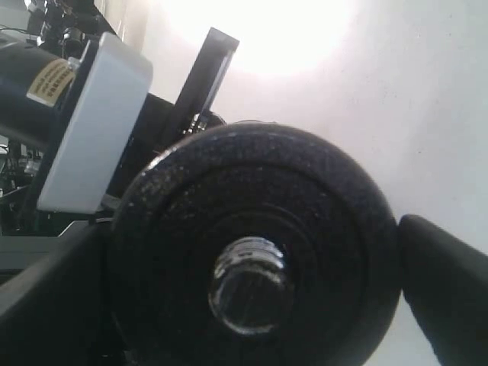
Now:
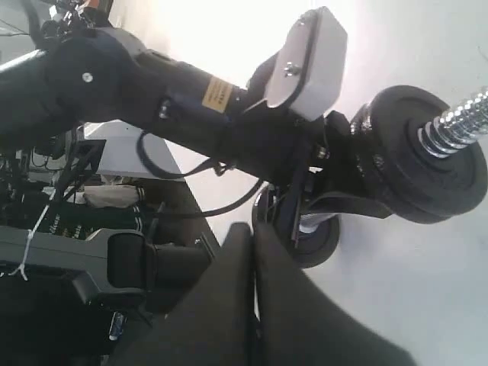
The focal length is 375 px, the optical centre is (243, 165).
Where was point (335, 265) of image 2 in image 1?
hidden
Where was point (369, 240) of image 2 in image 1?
hidden
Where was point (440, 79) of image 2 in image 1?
[401, 17]
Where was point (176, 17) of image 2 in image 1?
out of view
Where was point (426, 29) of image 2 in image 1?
out of view
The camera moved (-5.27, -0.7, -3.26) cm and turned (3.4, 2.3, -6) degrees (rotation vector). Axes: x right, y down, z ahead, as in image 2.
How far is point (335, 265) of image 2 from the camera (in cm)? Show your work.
Match in image 1: hidden, so can't triangulate
Estimated depth ~ 37.5 cm
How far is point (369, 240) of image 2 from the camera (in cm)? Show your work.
Match in image 1: hidden, so can't triangulate
Estimated depth ~ 34.7 cm
